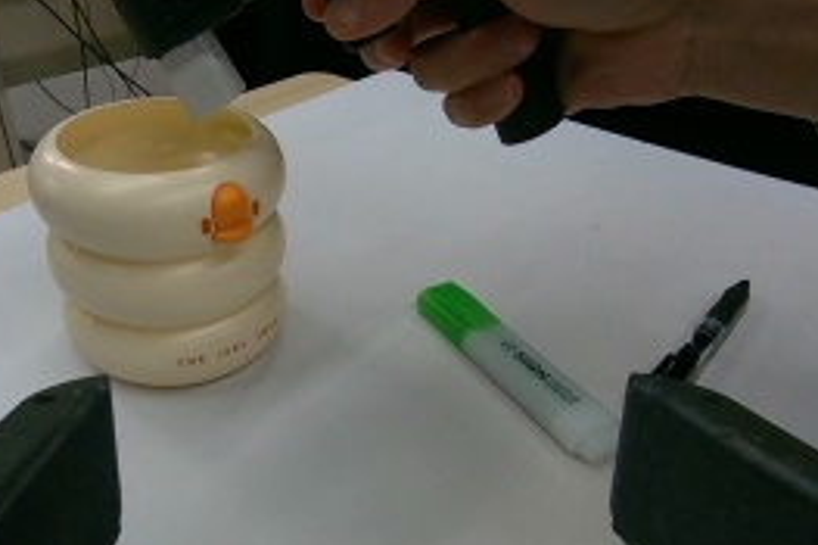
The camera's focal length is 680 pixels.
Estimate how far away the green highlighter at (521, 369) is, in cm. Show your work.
Real size ≈ 2.5 cm
Edge pixels: (503, 391), (538, 351)
Size in pixels = sqrt((538 - 503)^2 + (391 - 351)^2) = 53 px
Depth = focal length * real size / size in pixels = 680 * 2.5 / 53 = 32.1 cm
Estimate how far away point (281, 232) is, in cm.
29.8
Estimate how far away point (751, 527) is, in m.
0.074
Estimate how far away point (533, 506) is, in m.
0.257
